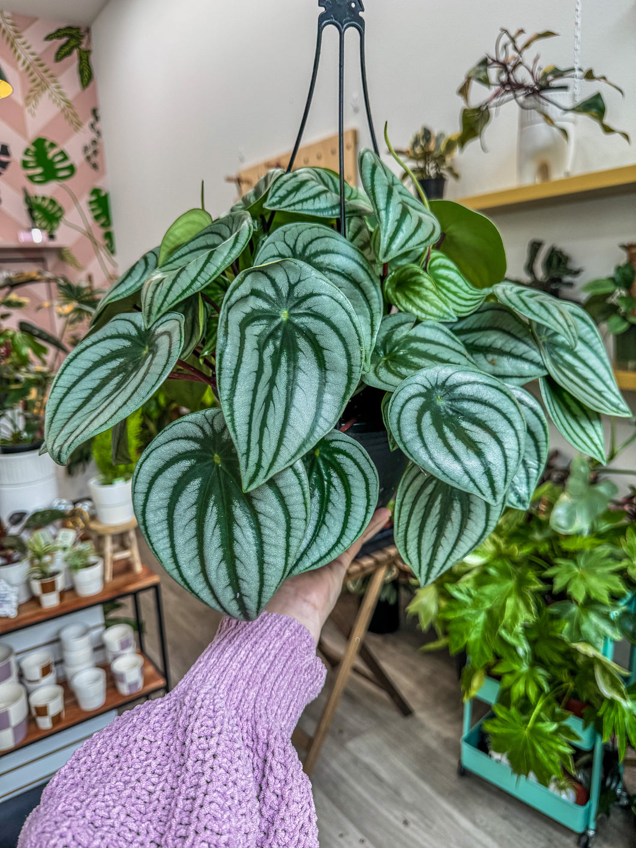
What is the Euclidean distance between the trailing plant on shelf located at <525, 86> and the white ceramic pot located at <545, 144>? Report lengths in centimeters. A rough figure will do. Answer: I get 9 cm.
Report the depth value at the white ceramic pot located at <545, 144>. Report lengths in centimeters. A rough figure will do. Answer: 112 cm from the camera.
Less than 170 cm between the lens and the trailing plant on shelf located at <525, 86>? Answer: Yes
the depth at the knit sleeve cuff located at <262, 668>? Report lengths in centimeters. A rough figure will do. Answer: The camera is 58 cm from the knit sleeve cuff located at <262, 668>.
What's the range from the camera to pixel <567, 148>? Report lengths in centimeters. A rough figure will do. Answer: About 112 cm.
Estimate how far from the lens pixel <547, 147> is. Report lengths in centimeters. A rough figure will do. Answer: Approximately 112 cm.
